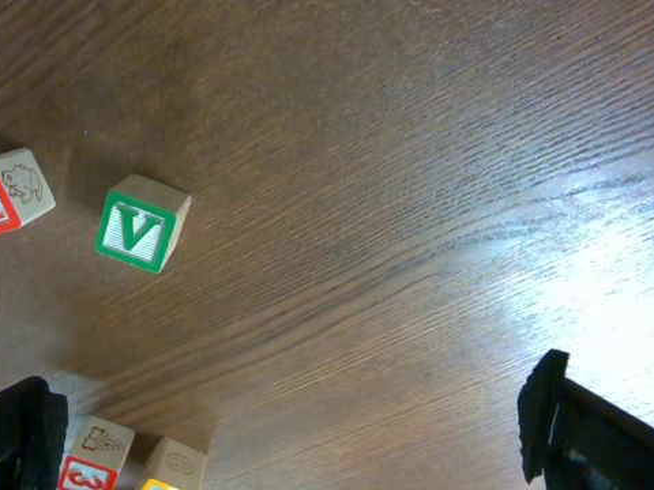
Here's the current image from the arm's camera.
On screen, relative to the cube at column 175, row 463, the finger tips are higher.
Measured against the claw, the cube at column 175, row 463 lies left.
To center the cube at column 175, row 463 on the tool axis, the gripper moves 5.6 centimetres left and 15.3 centimetres down.
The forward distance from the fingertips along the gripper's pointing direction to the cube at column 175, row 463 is 10.8 centimetres.
